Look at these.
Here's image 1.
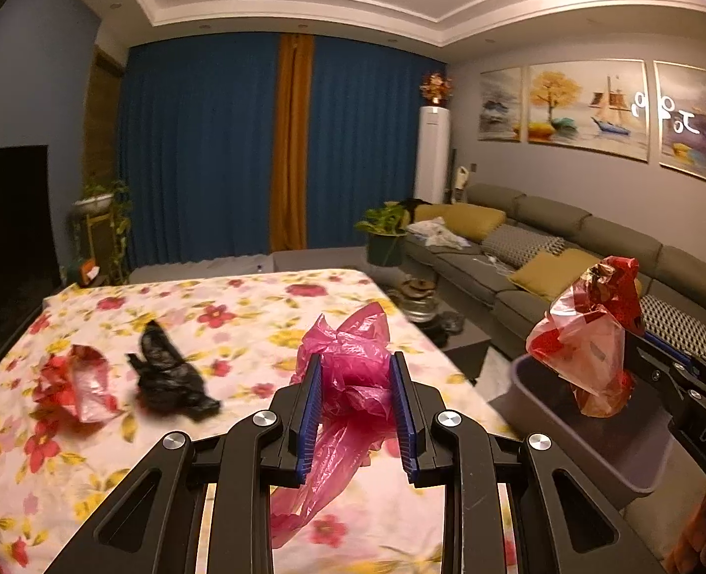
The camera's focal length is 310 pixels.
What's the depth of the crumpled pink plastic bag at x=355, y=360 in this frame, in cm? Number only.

11.3

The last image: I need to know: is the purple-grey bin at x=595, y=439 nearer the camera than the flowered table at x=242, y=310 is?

Yes

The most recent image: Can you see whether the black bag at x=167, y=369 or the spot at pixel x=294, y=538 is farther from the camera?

black bag at x=167, y=369

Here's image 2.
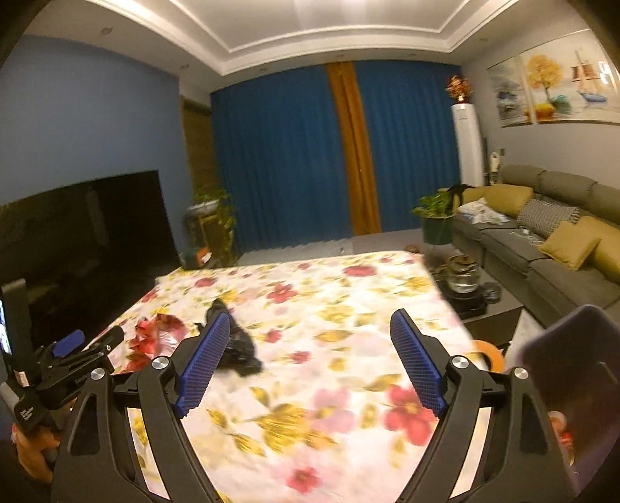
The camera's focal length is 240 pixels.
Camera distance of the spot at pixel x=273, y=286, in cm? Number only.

55.3

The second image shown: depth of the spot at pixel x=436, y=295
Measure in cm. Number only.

40.0

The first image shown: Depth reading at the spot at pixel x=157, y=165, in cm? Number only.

236.3

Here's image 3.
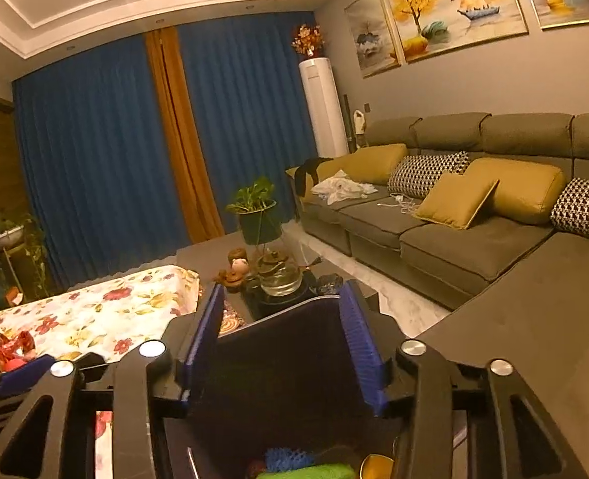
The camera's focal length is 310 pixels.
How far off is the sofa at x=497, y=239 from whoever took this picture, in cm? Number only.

116.3

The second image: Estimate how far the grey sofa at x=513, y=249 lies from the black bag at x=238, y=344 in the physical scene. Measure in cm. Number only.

175.1

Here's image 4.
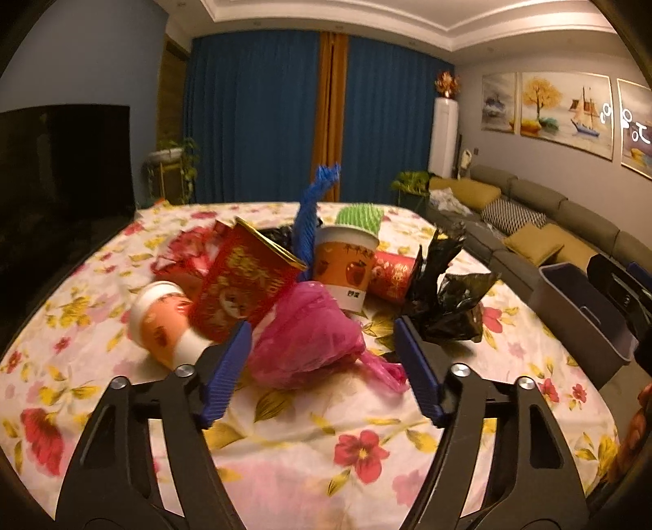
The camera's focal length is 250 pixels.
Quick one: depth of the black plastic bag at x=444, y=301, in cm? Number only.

20.2

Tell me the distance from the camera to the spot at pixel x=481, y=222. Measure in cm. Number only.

192.2

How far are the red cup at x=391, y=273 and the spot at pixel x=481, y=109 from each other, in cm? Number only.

339.7

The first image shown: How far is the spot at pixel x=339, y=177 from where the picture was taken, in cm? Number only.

306.0

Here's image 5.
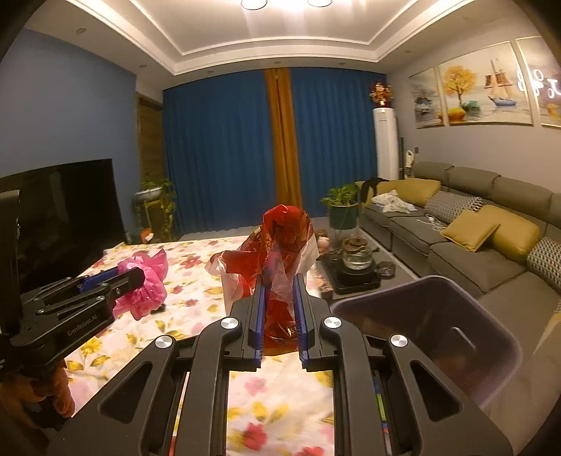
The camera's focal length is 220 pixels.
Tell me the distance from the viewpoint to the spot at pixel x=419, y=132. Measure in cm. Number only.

233.1

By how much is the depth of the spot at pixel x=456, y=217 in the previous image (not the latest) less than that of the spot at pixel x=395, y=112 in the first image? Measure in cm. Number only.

99.6

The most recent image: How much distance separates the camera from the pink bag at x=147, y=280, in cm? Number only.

17.9

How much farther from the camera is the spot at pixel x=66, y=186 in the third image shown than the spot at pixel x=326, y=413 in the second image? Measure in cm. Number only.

230.3

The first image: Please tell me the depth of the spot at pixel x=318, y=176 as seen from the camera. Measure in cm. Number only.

298.7

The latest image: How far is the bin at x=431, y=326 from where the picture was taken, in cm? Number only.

28.3

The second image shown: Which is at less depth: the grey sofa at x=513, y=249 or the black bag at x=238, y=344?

black bag

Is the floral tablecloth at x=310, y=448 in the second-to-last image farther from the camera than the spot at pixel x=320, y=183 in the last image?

No

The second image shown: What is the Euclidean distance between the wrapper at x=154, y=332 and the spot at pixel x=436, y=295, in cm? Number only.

49.5

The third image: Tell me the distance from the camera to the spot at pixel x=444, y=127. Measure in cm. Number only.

190.5

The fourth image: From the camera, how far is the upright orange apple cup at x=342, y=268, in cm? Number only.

24.1

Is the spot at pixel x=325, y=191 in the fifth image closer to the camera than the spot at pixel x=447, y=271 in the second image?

No

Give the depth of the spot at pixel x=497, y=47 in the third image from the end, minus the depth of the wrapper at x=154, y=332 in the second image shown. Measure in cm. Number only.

105.6

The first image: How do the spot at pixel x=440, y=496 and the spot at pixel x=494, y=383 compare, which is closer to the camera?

spot at pixel x=440, y=496

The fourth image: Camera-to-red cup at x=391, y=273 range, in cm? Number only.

27.7

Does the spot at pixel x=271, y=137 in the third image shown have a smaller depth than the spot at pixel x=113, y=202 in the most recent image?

No

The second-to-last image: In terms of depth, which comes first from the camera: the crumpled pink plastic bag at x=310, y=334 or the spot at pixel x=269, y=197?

crumpled pink plastic bag at x=310, y=334

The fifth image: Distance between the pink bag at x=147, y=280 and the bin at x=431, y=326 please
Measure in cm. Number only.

42.6

